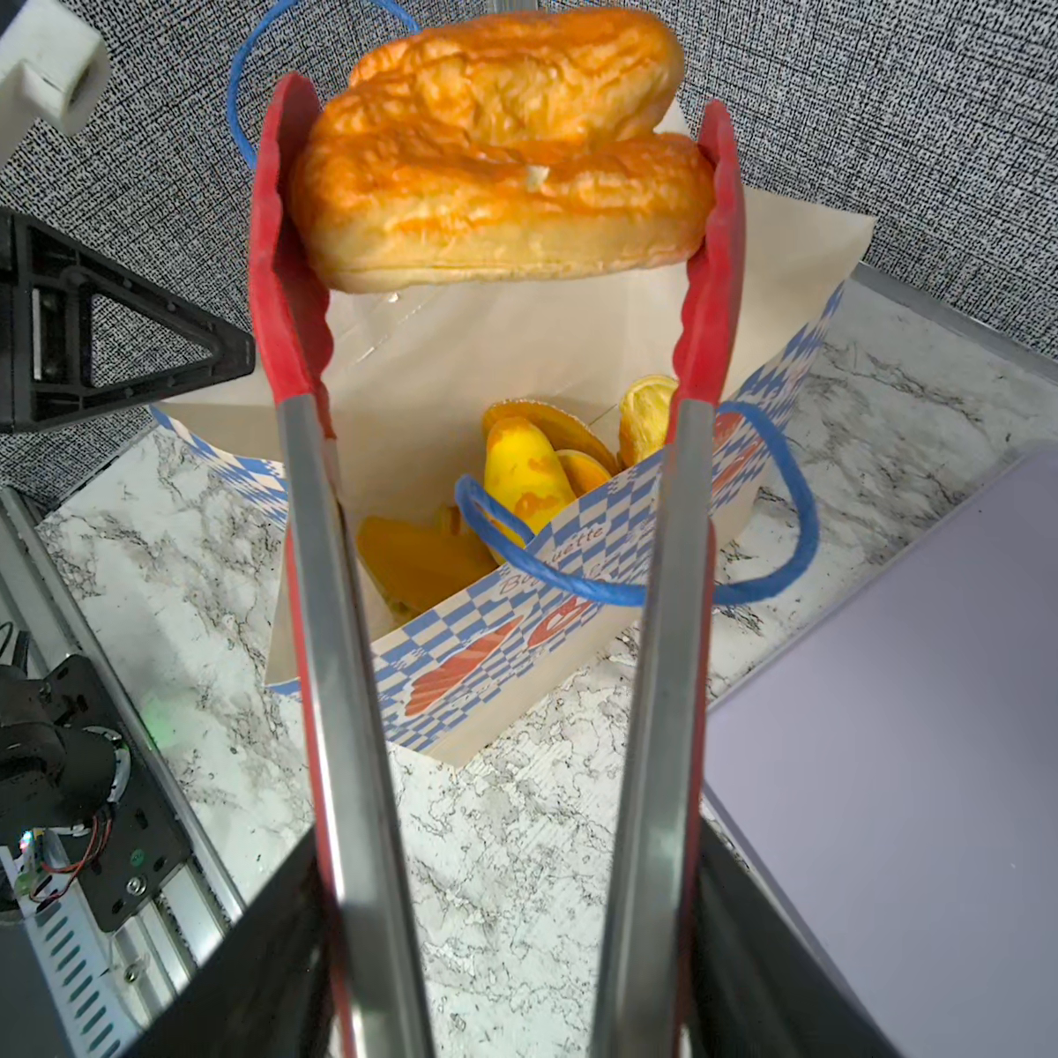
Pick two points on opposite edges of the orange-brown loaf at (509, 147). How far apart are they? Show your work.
Actual size ≈ 7.5 cm
Edges: (299, 162), (683, 136)
Apparent size = sqrt((683 - 299)^2 + (162 - 136)^2) = 385 px
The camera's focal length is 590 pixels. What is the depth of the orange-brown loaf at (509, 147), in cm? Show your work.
Distance = focal length * actual size / apparent size = 590 * 7.5 / 385 = 11.5 cm
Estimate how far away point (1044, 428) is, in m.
0.47
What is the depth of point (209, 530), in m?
0.56
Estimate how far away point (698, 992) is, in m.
0.07
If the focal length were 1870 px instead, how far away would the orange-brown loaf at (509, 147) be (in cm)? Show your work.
Distance = focal length * actual size / apparent size = 1870 * 7.5 / 385 = 36.4 cm
